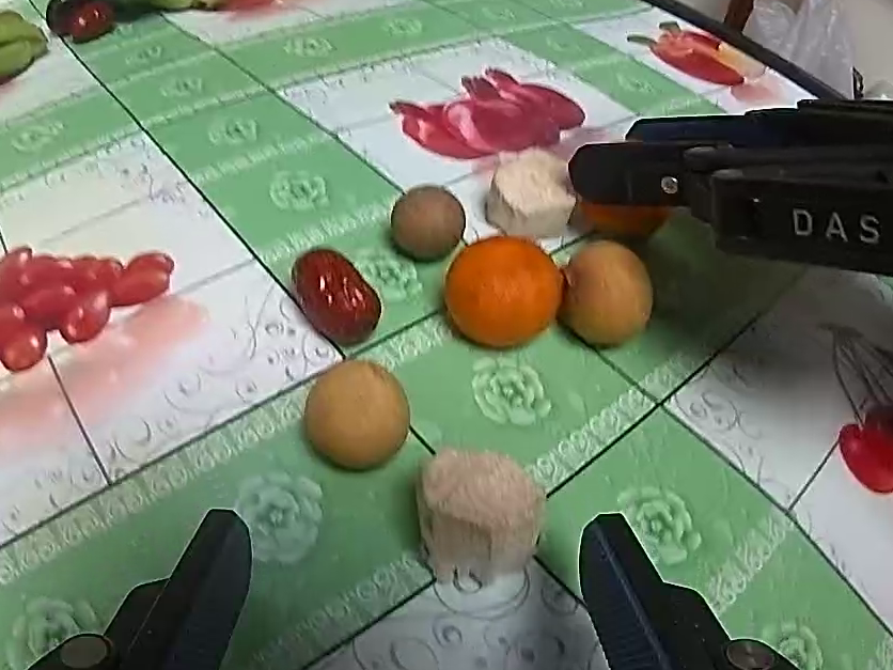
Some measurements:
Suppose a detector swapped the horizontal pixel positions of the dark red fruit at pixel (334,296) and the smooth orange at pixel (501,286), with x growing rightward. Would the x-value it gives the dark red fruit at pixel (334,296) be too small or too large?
too large
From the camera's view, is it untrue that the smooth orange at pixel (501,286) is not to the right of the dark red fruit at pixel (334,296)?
yes
